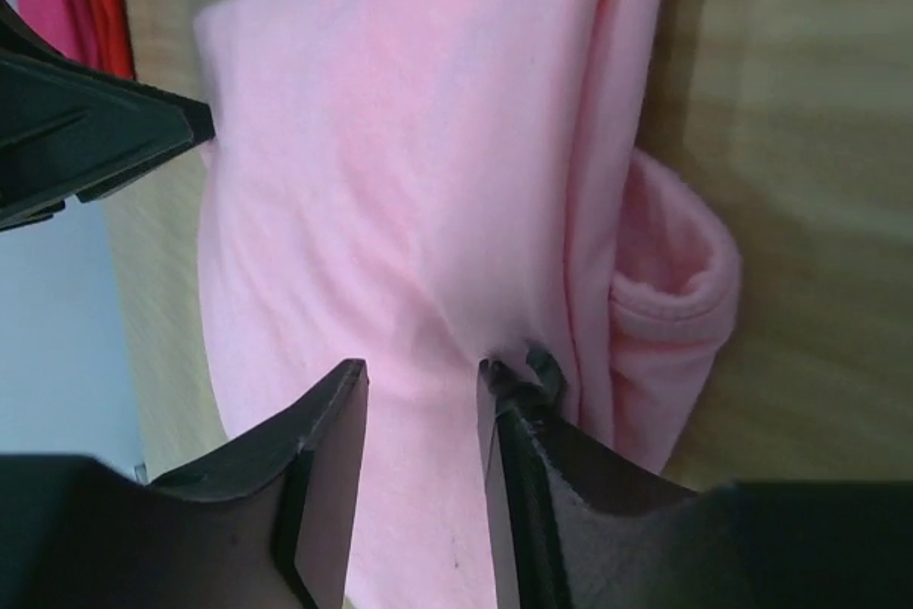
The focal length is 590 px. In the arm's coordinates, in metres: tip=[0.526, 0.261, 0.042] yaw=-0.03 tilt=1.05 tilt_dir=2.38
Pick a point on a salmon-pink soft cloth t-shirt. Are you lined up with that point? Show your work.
Salmon-pink soft cloth t-shirt: at (434, 198)
Spot straight below the gripper: (459, 363)
Error right in the picture ≈ -0.005 m
Error up in the picture ≈ 0.043 m
Picture right, in the arm's axes = (cos(yaw), sin(yaw)) = (cos(-0.03), sin(-0.03)) = (1.000, -0.030)
Picture up, in the arm's axes = (-sin(yaw), cos(yaw)) = (0.030, 1.000)
Move = error right × picture right + error up × picture up = -0.005 × (1.000, -0.030) + 0.043 × (0.030, 1.000) = (-0.004, 0.043) m
New position = tip + move = (0.526, 0.261) + (-0.004, 0.043) = (0.522, 0.304) m
Length of the move = √((-0.004)² + 0.043²) = 0.043 m
Lined up (within 0.02 m)? 0.043 ≥ 0.02, so no
